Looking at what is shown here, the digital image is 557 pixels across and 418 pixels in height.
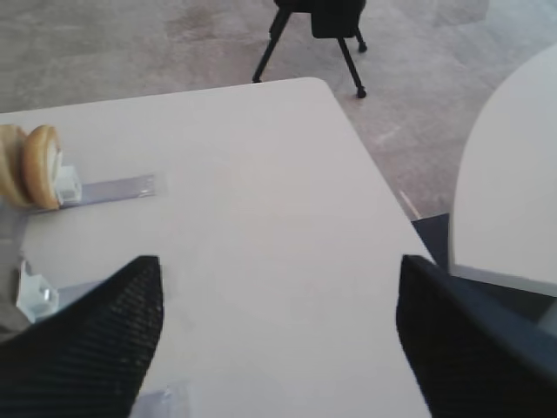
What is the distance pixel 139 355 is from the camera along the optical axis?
0.105 metres

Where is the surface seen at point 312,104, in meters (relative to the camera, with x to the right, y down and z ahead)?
(0.049, -0.142, 0.670)

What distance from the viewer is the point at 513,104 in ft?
2.506

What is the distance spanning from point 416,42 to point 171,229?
231.0 centimetres

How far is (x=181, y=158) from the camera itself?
576mm

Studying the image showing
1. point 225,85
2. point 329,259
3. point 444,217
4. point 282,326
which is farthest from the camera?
point 225,85

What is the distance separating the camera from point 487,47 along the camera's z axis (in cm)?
239.2

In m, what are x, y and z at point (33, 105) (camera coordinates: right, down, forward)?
(-1.113, -0.402, 1.928)

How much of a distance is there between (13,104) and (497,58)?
2.425m

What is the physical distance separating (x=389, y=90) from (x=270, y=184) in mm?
1702

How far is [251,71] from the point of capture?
7.132ft

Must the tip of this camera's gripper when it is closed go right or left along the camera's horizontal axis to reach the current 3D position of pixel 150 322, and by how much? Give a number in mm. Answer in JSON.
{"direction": "left", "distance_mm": 33}

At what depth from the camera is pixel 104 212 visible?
1.668 feet

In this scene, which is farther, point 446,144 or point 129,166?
point 446,144

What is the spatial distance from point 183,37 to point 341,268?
2.262 m

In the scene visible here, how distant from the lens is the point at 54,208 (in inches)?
19.08

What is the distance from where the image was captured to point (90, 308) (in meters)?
0.087

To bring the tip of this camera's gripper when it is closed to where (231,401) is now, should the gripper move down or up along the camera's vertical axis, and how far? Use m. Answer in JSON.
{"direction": "down", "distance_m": 0.151}

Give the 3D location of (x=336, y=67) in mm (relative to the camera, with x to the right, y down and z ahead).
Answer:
(288, -664, 2214)

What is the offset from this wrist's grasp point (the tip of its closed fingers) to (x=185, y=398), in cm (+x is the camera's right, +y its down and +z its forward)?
(-8.1, 14.9, 24.5)

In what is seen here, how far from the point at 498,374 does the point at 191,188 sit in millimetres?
492

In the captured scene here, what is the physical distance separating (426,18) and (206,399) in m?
2.759

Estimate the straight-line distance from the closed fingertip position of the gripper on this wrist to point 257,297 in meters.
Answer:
0.323

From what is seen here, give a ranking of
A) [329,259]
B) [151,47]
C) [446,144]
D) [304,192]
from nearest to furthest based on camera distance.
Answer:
[329,259] → [304,192] → [446,144] → [151,47]

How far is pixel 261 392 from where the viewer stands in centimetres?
37.1

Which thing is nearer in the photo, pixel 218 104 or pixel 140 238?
pixel 140 238

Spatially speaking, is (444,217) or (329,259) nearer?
(329,259)
